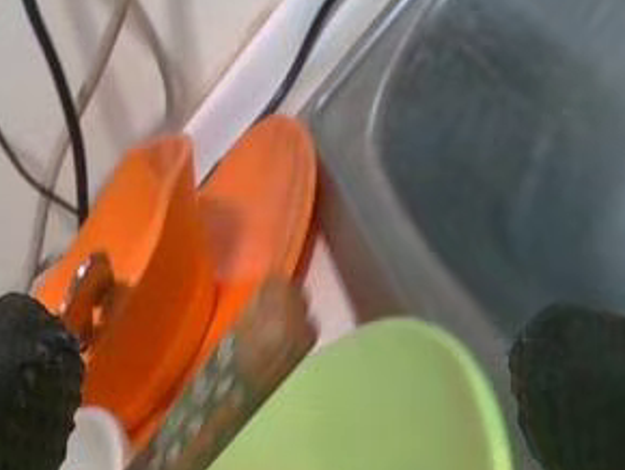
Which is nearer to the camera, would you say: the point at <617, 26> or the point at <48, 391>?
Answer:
the point at <48, 391>
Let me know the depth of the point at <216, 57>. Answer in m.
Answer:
0.544 m
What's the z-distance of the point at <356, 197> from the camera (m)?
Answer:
0.362 m
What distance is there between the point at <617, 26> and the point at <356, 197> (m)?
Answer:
0.180 m
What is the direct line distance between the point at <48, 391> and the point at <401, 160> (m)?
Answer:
0.304 m
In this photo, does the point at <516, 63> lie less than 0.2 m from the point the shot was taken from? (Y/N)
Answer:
N
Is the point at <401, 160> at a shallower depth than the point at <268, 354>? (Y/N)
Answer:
N
